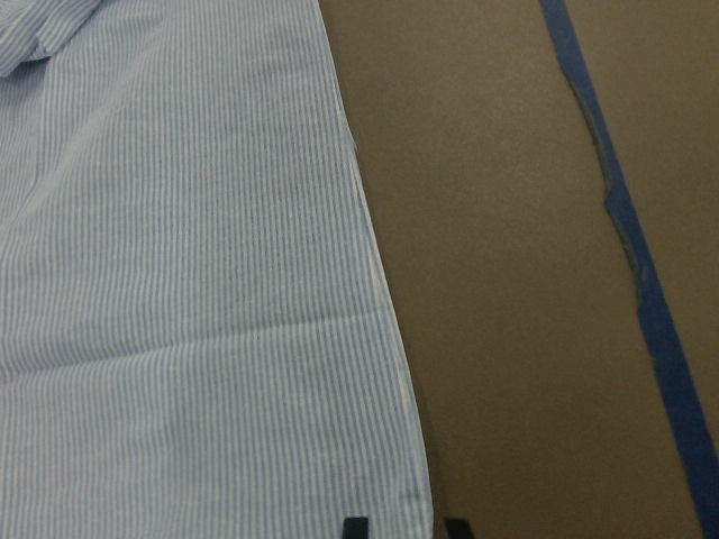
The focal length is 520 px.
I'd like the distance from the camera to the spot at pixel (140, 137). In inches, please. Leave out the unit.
9.4
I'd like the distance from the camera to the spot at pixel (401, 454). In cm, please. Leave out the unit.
17.0
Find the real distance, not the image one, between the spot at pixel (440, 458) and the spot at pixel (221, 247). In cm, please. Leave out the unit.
11.7
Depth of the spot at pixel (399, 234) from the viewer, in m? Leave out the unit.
0.202
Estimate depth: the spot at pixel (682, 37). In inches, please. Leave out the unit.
8.2
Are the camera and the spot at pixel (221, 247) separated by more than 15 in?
No.
